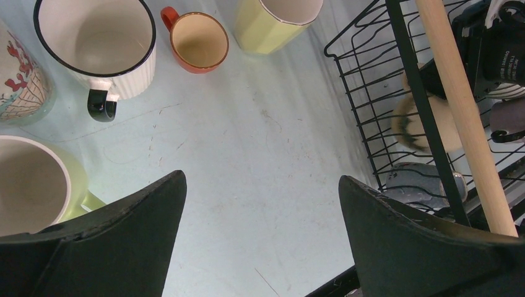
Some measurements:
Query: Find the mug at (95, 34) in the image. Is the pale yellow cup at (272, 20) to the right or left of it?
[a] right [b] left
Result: [a]
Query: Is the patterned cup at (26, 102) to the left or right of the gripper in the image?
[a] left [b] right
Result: [a]
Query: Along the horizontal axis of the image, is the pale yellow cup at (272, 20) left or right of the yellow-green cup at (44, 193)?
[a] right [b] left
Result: [a]
